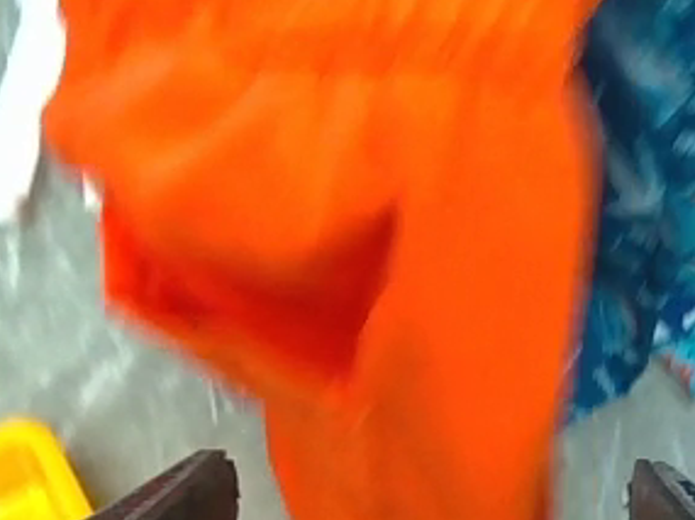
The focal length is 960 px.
**Where along the depth axis is the point at (381, 186), counting from the camera?
[A] 6.5 inches
[B] 3.6 inches**
A

**Depth estimate for the hanging shorts near (403, 238), please.
[A] 3.0 inches
[B] 6.5 inches
[C] 4.4 inches**
B

**Quick one: the point at (308, 225) or the point at (596, 91), which is farther out from the camera?
[A] the point at (596, 91)
[B] the point at (308, 225)**
A

**Judging from the image, how far is the point at (171, 93) from the point at (308, 225)?
[A] 1.3 inches
[B] 2.3 inches**
B

**Is it the case that the point at (298, 186) is closer to the camera than the point at (171, 93)?
[A] Yes
[B] No**
A

**Guess how far the point at (362, 69) is from the lens.
[A] 6.7 inches
[B] 12.2 inches
[C] 22.5 inches**
A

